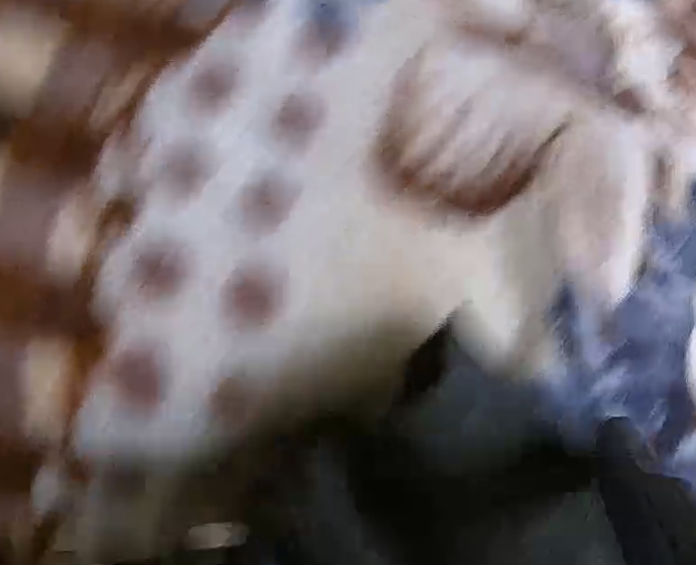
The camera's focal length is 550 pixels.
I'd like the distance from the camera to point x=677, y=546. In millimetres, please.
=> Estimated at 66 millimetres.
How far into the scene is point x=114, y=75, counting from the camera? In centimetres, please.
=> The camera is 10.7 centimetres from point x=114, y=75.
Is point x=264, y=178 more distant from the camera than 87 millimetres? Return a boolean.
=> True
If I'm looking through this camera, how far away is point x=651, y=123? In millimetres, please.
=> Somewhere near 172 millimetres.
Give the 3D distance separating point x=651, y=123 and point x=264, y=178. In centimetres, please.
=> Roughly 14.1 centimetres.
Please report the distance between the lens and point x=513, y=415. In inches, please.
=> Approximately 4.2 inches.
